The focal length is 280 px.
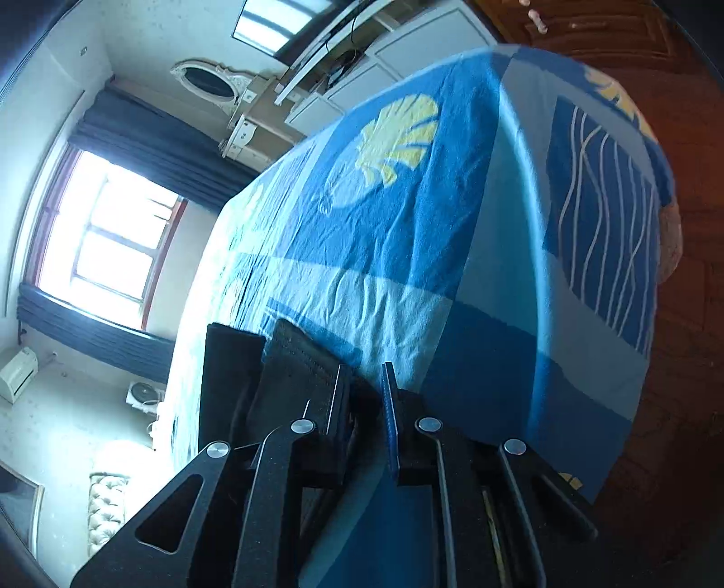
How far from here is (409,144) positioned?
7.25 inches

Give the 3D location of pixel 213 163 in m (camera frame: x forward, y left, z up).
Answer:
(2.542, 1.738, 1.590)

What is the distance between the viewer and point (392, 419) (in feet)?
0.286

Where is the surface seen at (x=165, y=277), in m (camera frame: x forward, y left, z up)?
(2.595, 2.319, 0.290)

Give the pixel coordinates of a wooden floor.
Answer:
[693,317]

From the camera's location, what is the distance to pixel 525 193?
0.108 m

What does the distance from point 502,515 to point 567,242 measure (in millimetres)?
102

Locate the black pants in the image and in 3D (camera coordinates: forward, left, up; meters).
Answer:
(293, 370), at (0.193, 0.052, -0.050)

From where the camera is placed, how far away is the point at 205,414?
0.766 feet

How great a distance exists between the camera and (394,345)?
14.3cm

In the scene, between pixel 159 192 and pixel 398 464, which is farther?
pixel 159 192

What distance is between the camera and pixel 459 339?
0.117m

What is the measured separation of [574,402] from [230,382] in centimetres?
27.2

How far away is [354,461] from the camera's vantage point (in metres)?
0.134

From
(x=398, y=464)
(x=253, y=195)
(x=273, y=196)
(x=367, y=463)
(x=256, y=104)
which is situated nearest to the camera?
(x=398, y=464)

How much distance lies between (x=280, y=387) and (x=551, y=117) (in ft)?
0.862

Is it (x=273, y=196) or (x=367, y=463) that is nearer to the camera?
(x=367, y=463)

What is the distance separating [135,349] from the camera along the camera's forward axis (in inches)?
90.80

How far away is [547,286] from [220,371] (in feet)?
0.906
